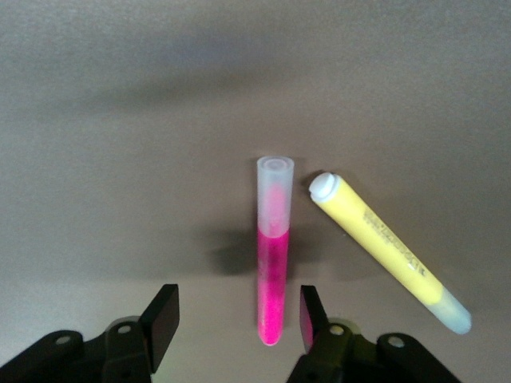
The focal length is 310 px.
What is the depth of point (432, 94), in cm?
11.6
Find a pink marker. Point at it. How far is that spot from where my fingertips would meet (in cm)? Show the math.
Where the fingertips would meet: pixel (238, 311), depth ≈ 16.4 cm
Pink marker: pixel (271, 272), depth ≈ 16.4 cm
Ahead = object depth − fingertip depth = 16.4 − 16.4 = 0.0 cm
Right of the fingertips ≈ 1.8 cm
Down from the fingertips ≈ -2.1 cm
Straight-line distance = √(ahead² + right² + down²) = √(0.0² + 1.8² + (-2.1)²) = 2.8 cm
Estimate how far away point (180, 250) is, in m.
0.17
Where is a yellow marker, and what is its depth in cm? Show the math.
Pixel: (389, 251)
Edge pixels: (381, 265), (403, 243)
Apparent span = √((403 − 381)² + (265 − 243)²) = 31 px
True span ≈ 1.5 cm
Distance from the camera = focal length × true span ÷ apparent span = 310 × 1.5 ÷ 31 = 15.0 cm
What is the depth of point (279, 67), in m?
0.12
